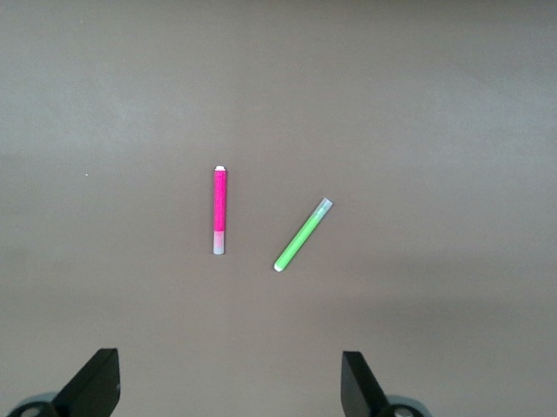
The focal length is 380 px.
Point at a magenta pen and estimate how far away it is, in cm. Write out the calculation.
Position in the image: (221, 210)
Endpoints: (219, 166), (219, 254)
Size in the image = 254 - 166 = 88 px
Physical size: about 13.5 cm
Distance = focal length * physical size / size in the image = 380 * 13.5 / 88 = 58.3 cm
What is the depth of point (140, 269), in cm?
59.8
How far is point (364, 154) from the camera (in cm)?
56.5
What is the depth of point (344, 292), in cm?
59.8
